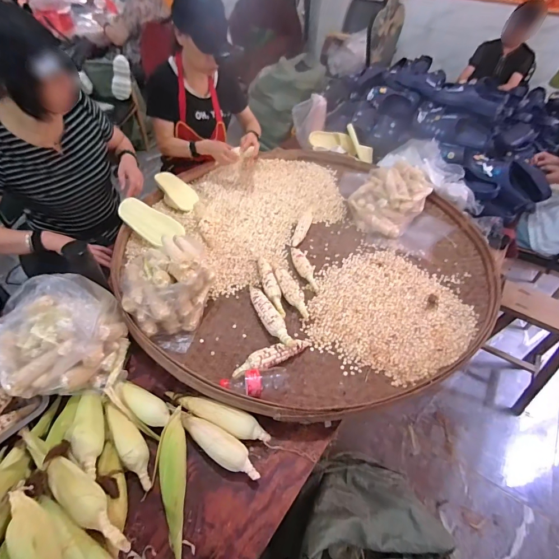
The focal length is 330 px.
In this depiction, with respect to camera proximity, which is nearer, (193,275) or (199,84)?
(193,275)

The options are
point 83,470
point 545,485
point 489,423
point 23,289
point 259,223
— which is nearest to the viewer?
point 83,470

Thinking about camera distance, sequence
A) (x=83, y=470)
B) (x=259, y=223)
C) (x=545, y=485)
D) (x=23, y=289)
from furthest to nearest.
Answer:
(x=545, y=485) → (x=259, y=223) → (x=23, y=289) → (x=83, y=470)

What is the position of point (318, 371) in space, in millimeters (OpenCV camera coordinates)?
(103, 241, 854)

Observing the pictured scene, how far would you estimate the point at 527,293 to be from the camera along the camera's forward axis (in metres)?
1.368

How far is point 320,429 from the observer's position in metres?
0.756

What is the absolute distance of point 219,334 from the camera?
0.898 m

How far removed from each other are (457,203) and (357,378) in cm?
95.2

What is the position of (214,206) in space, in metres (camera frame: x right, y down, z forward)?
(-0.248, -0.275, 1.235)

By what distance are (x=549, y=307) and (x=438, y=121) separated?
36.41 inches

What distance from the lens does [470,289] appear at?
3.596 feet

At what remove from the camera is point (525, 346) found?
6.145ft

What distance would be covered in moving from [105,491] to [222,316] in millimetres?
480

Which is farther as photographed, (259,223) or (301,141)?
(301,141)

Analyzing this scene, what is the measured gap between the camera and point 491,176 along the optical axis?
1424 mm

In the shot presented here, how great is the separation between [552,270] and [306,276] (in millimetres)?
1506

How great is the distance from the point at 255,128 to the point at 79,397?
48.88 inches

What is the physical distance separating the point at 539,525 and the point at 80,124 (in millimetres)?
2178

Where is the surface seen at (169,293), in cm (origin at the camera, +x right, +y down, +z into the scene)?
(-27.4, 3.5, 80.3)

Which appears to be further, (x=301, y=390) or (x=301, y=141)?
(x=301, y=141)

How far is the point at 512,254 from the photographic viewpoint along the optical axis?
4.777ft

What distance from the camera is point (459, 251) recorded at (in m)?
1.235

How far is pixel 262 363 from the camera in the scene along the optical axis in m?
0.805
